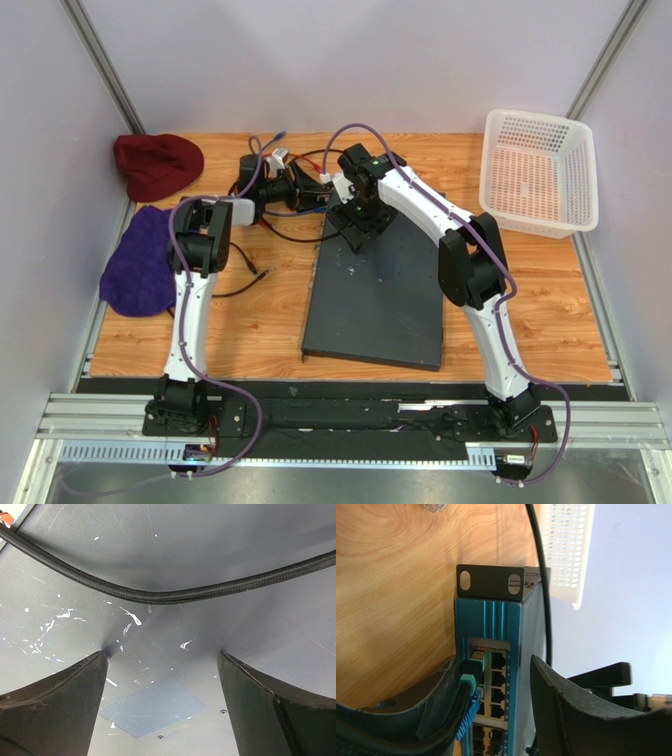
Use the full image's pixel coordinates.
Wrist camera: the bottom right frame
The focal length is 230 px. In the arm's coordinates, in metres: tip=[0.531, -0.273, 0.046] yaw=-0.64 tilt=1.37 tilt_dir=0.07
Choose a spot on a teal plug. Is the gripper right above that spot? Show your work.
Teal plug: at (471, 671)
Going straight down, the gripper lands at: (497, 661)
Gap right in the picture ≈ -0.023 m
Gap up in the picture ≈ 0.001 m
Picture right, in the arm's axes = (cos(yaw), sin(yaw)) = (cos(-0.64), sin(-0.64)) = (0.802, -0.597)
Picture up, in the arm's axes = (-sin(yaw), cos(yaw)) = (0.597, 0.802)
Move = gap right × picture right + gap up × picture up = -0.023 × (0.802, -0.597) + 0.001 × (0.597, 0.802) = (-0.018, 0.015) m
New position = tip + move = (0.531, -0.273) + (-0.018, 0.015) = (0.513, -0.258) m
Distance to move = √((-0.018)² + 0.015²) = 0.023 m
Lined up (within 0.02 m)? 0.023 ≥ 0.02, so no
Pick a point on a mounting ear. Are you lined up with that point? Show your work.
Mounting ear: at (492, 581)
Going straight down, the gripper lands at: (497, 661)
Gap right in the picture ≈ -0.007 m
Gap up in the picture ≈ 0.051 m
Picture right, in the arm's axes = (cos(yaw), sin(yaw)) = (cos(-0.64), sin(-0.64)) = (0.802, -0.597)
Picture up, in the arm's axes = (-sin(yaw), cos(yaw)) = (0.597, 0.802)
Move = gap right × picture right + gap up × picture up = -0.007 × (0.802, -0.597) + 0.051 × (0.597, 0.802) = (0.025, 0.045) m
New position = tip + move = (0.531, -0.273) + (0.025, 0.045) = (0.556, -0.228) m
Distance to move = √(0.025² + 0.045²) = 0.051 m
Lined up (within 0.02 m)? 0.051 ≥ 0.02, so no
